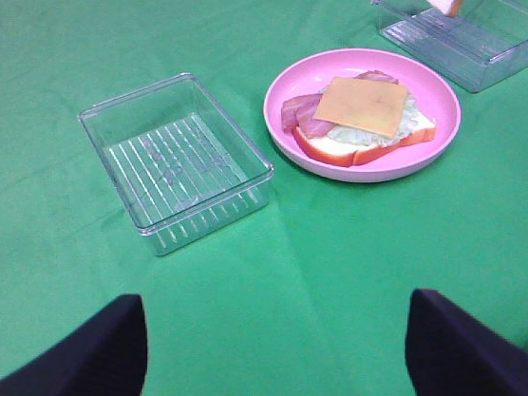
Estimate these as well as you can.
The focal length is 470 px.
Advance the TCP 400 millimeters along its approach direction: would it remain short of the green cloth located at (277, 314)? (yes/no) no
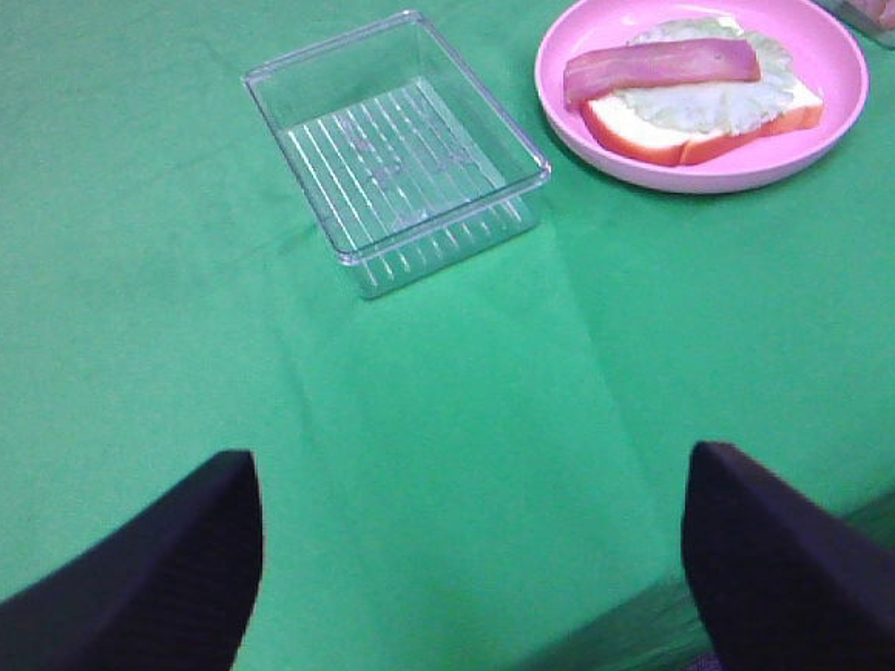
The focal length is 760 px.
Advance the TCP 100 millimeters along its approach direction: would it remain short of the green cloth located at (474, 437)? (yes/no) yes
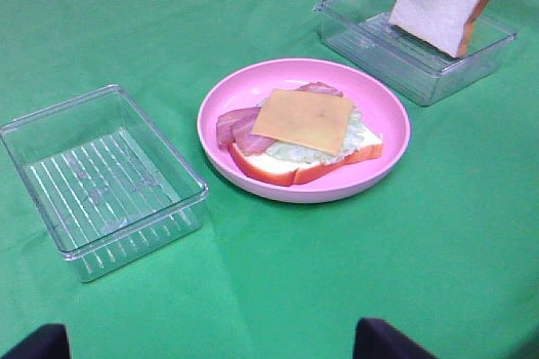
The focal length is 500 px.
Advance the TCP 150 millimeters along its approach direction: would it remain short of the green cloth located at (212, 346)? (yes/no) yes
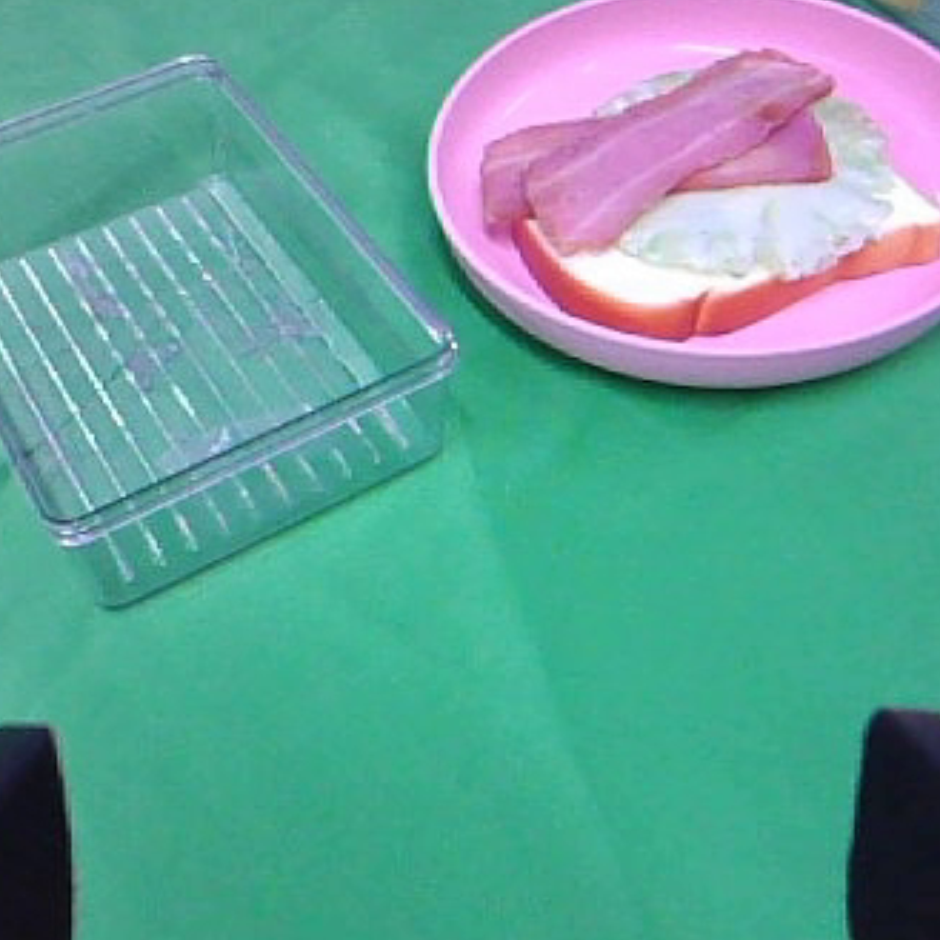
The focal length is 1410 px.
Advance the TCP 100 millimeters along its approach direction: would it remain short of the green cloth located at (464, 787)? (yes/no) yes
